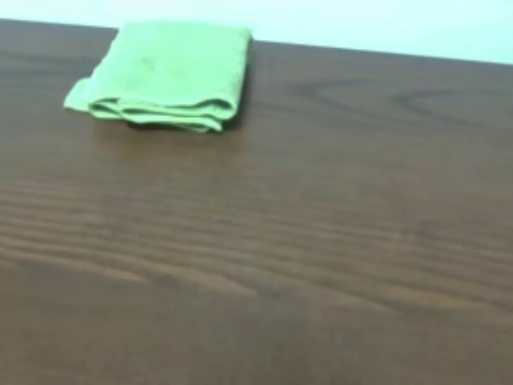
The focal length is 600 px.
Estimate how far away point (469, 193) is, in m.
0.409
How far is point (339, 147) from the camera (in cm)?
44.8
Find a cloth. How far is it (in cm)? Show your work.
Position in the image: (169, 74)
Edges: (99, 64), (242, 82)
Size in pixels = √((242 - 99)² + (82 - 64)²) = 144 px
Physical size ≈ 11.6 cm
Distance from the camera = focal length · physical size / size in pixels = 600 · 11.6 / 144 = 48.3 cm
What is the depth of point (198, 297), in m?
0.325
